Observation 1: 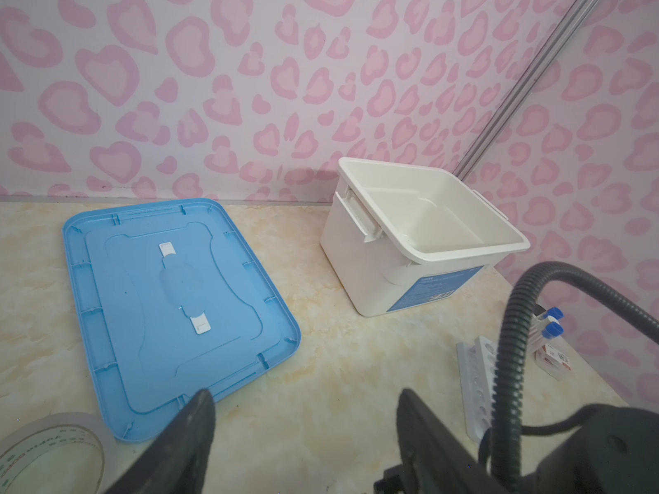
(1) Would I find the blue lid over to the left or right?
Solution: Left.
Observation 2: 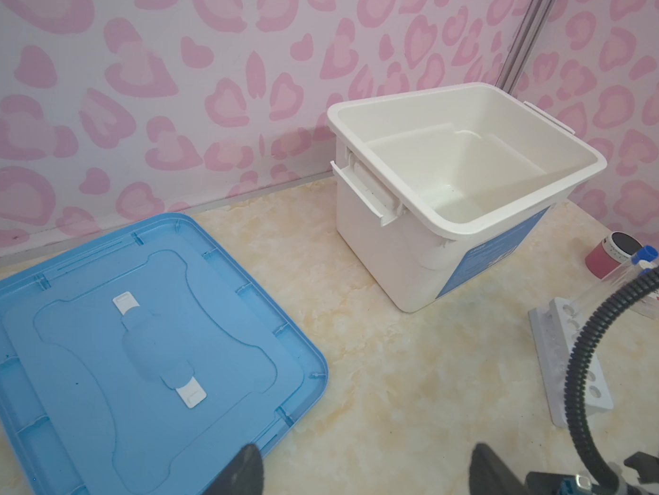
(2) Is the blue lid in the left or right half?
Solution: Left.
